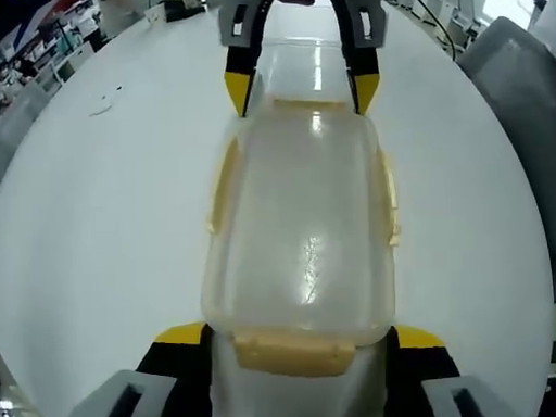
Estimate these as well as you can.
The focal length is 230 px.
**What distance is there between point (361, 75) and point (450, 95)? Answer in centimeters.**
18.2 cm

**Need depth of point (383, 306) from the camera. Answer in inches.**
4.6 in

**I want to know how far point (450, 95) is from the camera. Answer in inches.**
8.3 in

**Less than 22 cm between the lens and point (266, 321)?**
Yep

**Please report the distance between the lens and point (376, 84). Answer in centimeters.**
14.9 cm

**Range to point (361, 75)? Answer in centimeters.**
14.2 cm

